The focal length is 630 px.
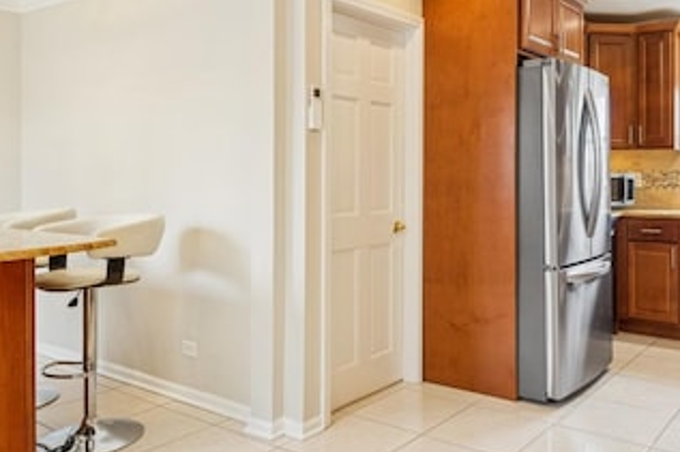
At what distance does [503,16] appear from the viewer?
324cm

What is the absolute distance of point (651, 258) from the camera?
171 inches

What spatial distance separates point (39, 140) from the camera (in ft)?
15.6

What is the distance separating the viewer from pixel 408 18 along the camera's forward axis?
3.48m

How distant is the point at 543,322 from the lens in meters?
3.27

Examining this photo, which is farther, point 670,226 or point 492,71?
point 670,226

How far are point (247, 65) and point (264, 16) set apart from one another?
0.30 meters

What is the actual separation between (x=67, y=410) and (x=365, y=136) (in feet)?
7.00

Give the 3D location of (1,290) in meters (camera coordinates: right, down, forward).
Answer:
(-1.26, 0.23, 2.62)

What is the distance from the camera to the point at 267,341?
10.2 feet

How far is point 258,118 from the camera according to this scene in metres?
3.05

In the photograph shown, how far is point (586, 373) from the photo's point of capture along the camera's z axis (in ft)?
11.5

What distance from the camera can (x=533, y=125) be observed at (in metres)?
3.21

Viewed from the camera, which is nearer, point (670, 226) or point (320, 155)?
point (320, 155)

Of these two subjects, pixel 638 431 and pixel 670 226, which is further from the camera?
pixel 670 226

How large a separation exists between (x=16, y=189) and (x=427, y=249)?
3185 mm

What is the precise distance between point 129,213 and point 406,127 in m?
1.73

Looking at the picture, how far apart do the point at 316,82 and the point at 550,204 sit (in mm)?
1358

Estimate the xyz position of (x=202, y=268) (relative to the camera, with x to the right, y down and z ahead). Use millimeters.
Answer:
(-703, 216, 3503)

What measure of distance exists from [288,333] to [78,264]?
1.70m

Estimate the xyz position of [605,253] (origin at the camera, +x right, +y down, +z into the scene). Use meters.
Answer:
(1.63, 0.17, 3.71)
